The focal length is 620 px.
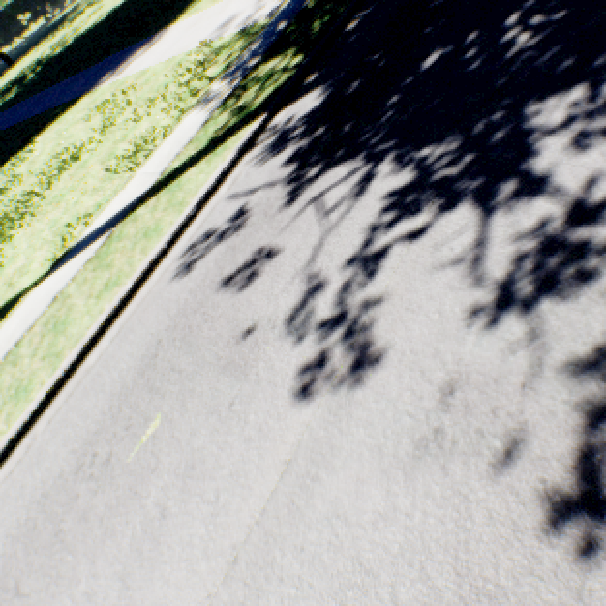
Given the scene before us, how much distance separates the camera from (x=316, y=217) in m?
6.95

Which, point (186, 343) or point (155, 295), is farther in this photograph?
point (155, 295)

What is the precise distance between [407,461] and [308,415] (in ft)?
3.55

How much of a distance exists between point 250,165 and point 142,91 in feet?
31.6

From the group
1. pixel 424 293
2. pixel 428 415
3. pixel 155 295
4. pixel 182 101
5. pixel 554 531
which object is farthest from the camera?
pixel 182 101

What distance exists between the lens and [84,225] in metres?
12.1

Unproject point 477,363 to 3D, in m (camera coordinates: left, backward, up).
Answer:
(-1.23, -4.40, -0.39)

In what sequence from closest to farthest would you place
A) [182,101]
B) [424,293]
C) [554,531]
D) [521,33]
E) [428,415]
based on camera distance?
1. [554,531]
2. [428,415]
3. [424,293]
4. [521,33]
5. [182,101]

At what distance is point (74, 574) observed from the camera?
5.87 metres

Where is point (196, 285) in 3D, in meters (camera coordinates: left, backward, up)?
(1.28, -7.76, 0.27)

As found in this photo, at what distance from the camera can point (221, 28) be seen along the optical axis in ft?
53.6

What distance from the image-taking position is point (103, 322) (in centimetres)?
853

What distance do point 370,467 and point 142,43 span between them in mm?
22459

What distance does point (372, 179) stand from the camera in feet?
22.0

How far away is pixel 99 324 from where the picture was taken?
28.0ft

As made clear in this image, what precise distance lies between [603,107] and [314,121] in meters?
4.46

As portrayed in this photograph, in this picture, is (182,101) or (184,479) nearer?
(184,479)

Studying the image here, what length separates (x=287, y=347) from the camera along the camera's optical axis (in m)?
5.86

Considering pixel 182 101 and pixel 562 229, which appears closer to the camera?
pixel 562 229

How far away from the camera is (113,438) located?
6.80m

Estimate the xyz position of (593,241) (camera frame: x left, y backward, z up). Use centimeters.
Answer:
(-211, -434, 46)

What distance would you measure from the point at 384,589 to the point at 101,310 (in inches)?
237

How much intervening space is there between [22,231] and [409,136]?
11.1 meters
